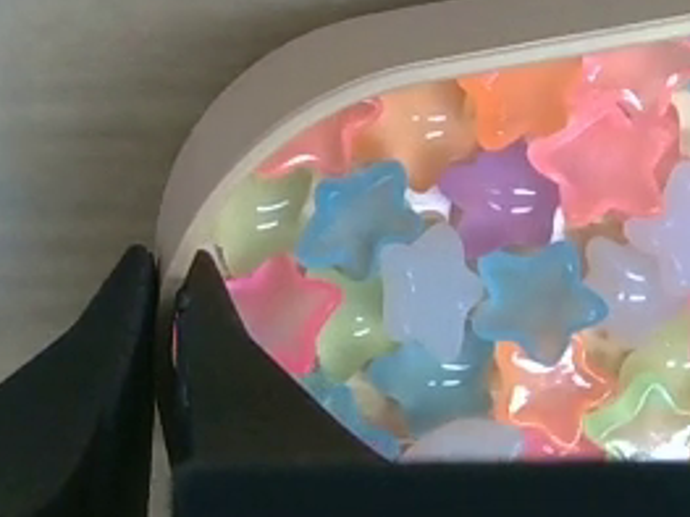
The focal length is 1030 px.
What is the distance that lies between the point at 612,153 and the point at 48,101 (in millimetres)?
89

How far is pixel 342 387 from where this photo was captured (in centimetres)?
17.2

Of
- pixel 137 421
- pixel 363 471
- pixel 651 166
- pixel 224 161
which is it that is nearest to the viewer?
pixel 363 471

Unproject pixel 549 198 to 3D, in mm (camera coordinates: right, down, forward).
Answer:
(32, -10, 167)

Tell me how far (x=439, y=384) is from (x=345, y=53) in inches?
2.27

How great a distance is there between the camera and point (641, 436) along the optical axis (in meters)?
0.188

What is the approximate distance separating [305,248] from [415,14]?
40mm

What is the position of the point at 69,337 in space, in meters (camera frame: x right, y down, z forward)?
(-0.029, 0.008, 0.106)

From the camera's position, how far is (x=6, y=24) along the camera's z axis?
0.500ft

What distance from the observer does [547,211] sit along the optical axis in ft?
0.551

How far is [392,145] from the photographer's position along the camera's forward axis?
0.159 meters

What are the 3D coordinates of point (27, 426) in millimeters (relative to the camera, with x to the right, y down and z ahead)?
(-26, 14, 83)

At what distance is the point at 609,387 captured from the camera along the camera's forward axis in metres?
0.182

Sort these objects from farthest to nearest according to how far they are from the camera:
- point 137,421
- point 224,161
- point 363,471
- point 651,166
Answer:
point 651,166 > point 224,161 > point 137,421 > point 363,471

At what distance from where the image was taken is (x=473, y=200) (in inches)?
6.48

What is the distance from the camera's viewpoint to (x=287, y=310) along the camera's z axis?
165mm

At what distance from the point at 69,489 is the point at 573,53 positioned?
0.107m

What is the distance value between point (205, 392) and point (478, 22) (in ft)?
0.275

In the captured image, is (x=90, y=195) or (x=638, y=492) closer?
(x=638, y=492)

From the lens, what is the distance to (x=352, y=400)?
0.569ft

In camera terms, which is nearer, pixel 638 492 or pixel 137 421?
pixel 638 492

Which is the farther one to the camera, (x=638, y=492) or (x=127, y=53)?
(x=127, y=53)
